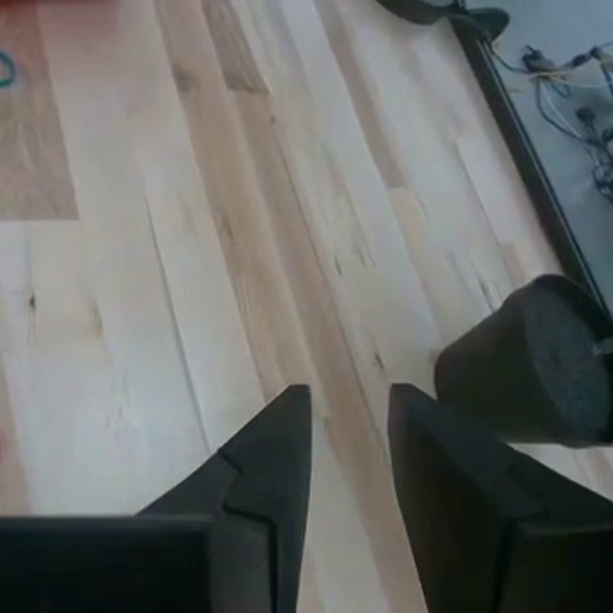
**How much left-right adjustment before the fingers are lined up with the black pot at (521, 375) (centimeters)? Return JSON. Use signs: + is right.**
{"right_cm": 13.1}

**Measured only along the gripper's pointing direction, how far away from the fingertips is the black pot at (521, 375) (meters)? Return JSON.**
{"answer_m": 0.220}

